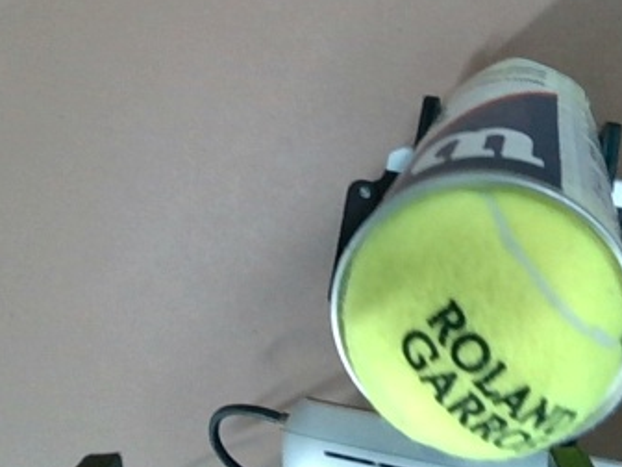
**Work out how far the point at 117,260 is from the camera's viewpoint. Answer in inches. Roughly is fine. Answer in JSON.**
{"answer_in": 19}

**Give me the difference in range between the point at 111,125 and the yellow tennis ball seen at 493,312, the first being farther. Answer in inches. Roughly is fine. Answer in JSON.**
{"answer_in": 12}

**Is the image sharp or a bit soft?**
A bit soft and grainy

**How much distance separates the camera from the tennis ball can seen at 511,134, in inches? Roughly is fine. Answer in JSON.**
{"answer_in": 6}

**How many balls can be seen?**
One ball can be seen.

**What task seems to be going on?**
The gripper seems to be holding or picking up a tube-shaped container.

